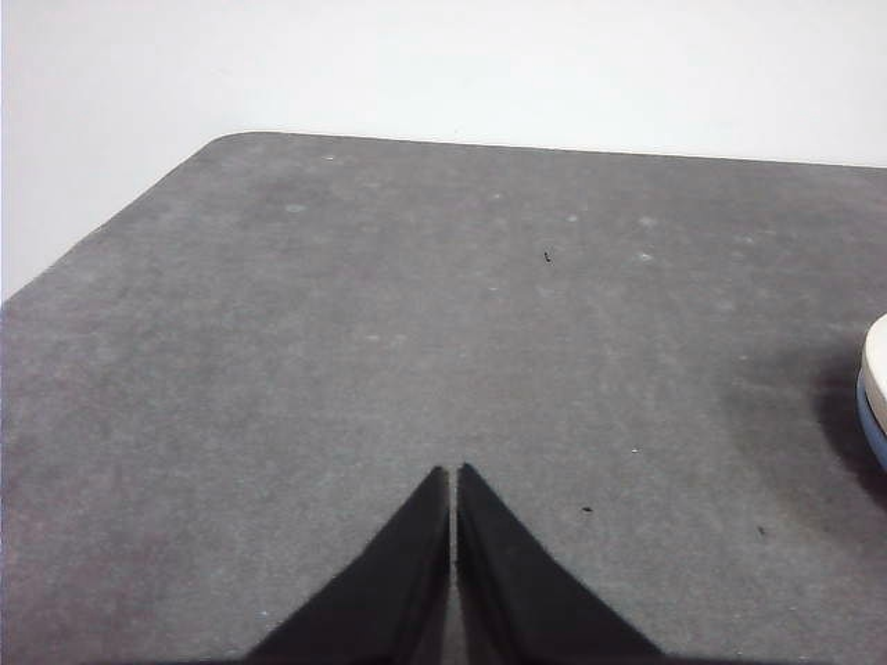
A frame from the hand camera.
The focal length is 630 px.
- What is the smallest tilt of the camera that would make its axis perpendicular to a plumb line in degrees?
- Approximately 33°.
